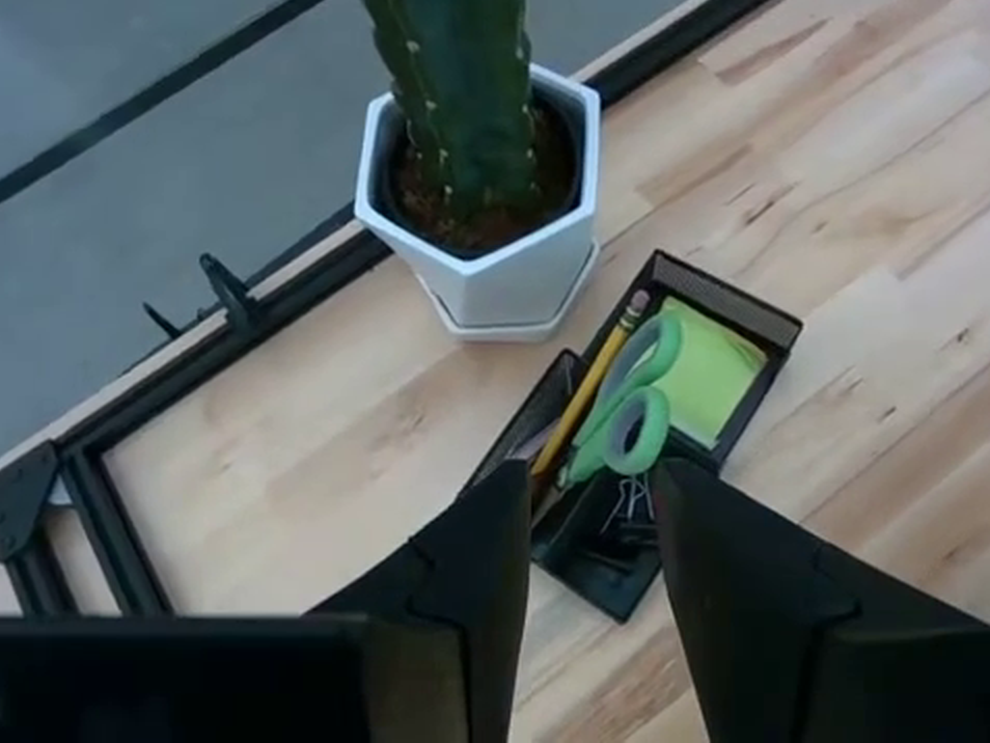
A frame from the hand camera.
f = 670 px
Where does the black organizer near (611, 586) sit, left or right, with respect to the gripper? Right
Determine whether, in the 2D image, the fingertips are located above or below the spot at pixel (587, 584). Above
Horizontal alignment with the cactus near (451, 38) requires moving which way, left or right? Left
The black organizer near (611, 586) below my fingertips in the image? Yes
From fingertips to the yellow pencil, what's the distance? Approximately 256 mm
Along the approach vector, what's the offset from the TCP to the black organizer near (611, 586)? Approximately 241 mm
